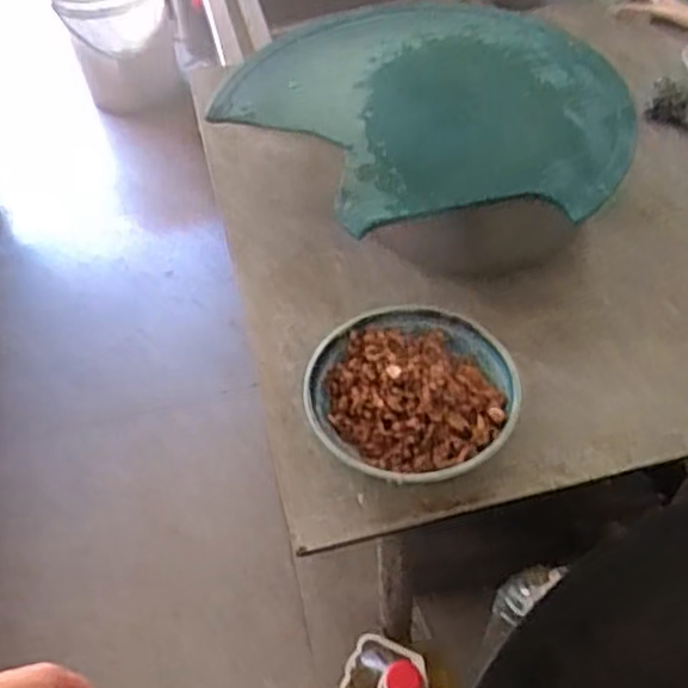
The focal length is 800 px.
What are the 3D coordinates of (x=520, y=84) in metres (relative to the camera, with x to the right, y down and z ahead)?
(0.142, -0.209, 0.640)

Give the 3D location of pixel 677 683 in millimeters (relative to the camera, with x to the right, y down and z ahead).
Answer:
(214, 218, 514)

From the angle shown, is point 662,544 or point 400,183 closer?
point 662,544

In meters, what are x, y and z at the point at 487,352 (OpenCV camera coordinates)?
(0.104, 0.006, 0.580)

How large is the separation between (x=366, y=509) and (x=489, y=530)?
75.8 centimetres

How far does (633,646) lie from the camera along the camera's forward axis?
1.663ft

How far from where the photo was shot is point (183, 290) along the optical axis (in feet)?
5.840

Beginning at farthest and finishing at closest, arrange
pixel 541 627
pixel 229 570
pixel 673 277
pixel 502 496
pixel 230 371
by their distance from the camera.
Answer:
1. pixel 230 371
2. pixel 229 570
3. pixel 673 277
4. pixel 502 496
5. pixel 541 627

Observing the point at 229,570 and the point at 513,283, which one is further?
the point at 229,570

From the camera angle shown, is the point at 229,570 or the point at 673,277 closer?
the point at 673,277

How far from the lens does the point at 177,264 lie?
180.1 cm

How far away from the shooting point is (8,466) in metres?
1.533

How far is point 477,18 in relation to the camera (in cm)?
71.5

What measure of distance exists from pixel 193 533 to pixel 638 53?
1.051 metres

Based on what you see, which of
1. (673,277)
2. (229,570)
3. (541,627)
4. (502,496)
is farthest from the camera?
(229,570)

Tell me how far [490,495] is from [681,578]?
130 mm

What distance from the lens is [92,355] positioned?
5.603ft

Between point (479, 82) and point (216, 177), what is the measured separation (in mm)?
284

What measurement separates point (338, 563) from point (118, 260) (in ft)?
2.953

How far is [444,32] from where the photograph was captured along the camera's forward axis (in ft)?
2.305

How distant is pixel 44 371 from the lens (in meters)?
1.668

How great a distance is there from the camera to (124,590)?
55.55 inches

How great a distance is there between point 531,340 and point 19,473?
3.953 ft
